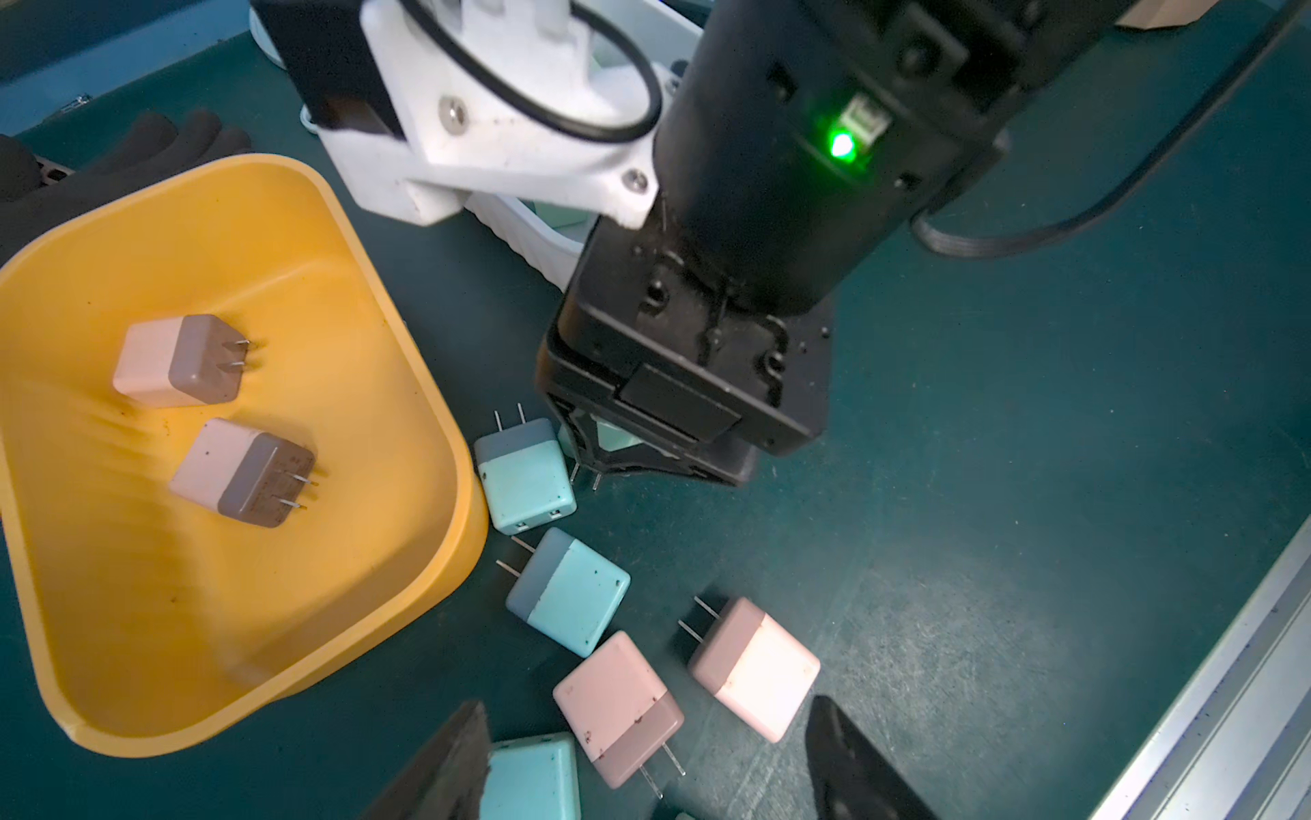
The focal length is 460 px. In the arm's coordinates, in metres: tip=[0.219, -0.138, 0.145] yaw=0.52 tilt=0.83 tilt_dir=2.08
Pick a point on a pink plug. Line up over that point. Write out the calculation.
Pink plug: at (610, 695)
Spot straight below the gripper: (646, 657)
Error right in the image ≈ -0.016 m
Error up in the image ≈ -0.014 m
Image right, in the arm's axes = (cos(yaw), sin(yaw)) = (cos(0.52), sin(0.52)) = (0.868, 0.497)
Image up, in the arm's axes = (-sin(yaw), cos(yaw)) = (-0.497, 0.868)
Move = error right * image right + error up * image up = -0.016 * (0.868, 0.497) + (-0.014) * (-0.497, 0.868) = (-0.007, -0.020) m
Goal = tip + move = (0.219, -0.138) + (-0.007, -0.020) = (0.212, -0.158) m
Length of the move = sqrt((-0.007)^2 + (-0.020)^2) = 0.021 m
Lined up already (within 0.02 m)? 0.021 >= 0.02, so no
